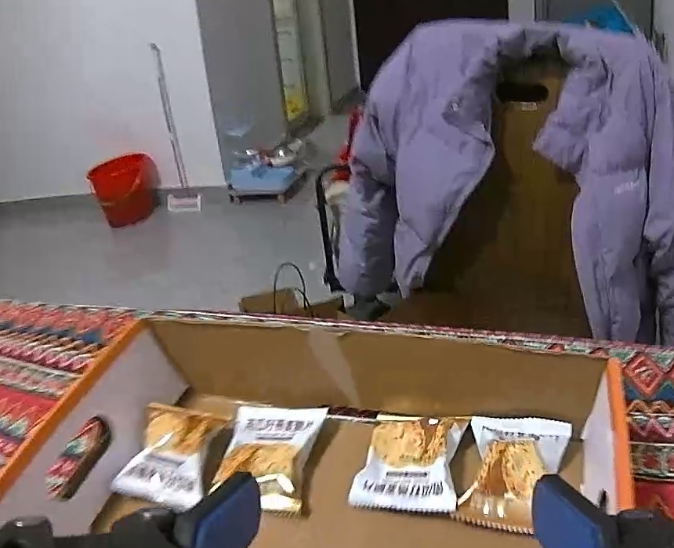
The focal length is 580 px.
checking depth order, the spot at pixel (118, 273) or the spot at pixel (510, 161) nearer the camera? Answer in a sentence.
Answer:
Of the two, the spot at pixel (118, 273) and the spot at pixel (510, 161), the one nearest the camera is the spot at pixel (510, 161).
checking depth order, the spot at pixel (27, 40) or the spot at pixel (185, 277) nearer the camera? Answer in a sentence.
Answer:
Of the two, the spot at pixel (27, 40) and the spot at pixel (185, 277), the one nearest the camera is the spot at pixel (185, 277).
checking depth order, the spot at pixel (522, 187) or the spot at pixel (51, 29) nearer the camera? Answer in a sentence.
Answer:
Of the two, the spot at pixel (522, 187) and the spot at pixel (51, 29), the one nearest the camera is the spot at pixel (522, 187).
Distance between the spot at pixel (510, 161) and the spot at pixel (118, 273) please
Answer in feet. Answer in a sentence.
Answer:
distance from the spot at pixel (510, 161) to the spot at pixel (118, 273) is roughly 6.2 feet
Guess how far the spot at pixel (74, 25) is from the lens. Answer in feet. Answer in a sentence.
Answer:
Along the camera's viewing axis, the spot at pixel (74, 25) is 8.4 feet out.
